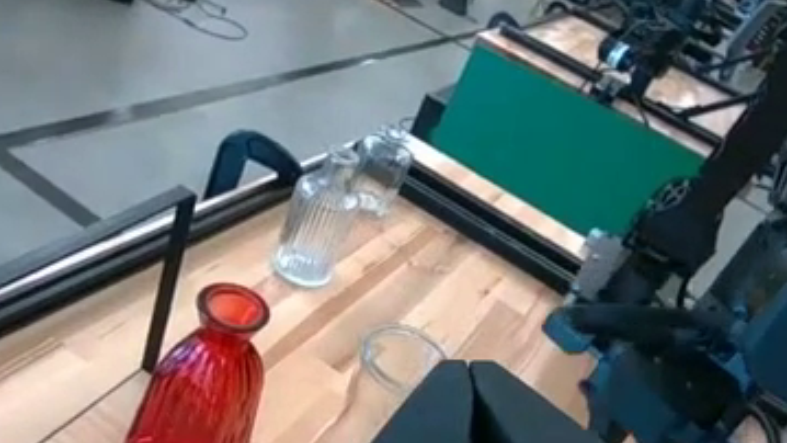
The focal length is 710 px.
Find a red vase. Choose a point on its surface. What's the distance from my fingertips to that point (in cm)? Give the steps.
Where the fingertips would meet: at (475, 393), depth ≈ 11.0 cm
Red vase: at (194, 424), depth ≈ 37.6 cm
Forward = object depth - fingertip depth = 37.6 - 11.0 = 26.6 cm
Right of the fingertips ≈ -12.5 cm
Down from the fingertips ≈ 6.3 cm
Total distance = sqrt(forward^2 + right^2 + down^2) = sqrt(26.6^2 + (-12.5)^2 + 6.3^2) = 30.1 cm
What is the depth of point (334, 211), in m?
0.638
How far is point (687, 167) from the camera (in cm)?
167.6
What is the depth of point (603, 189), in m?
1.763
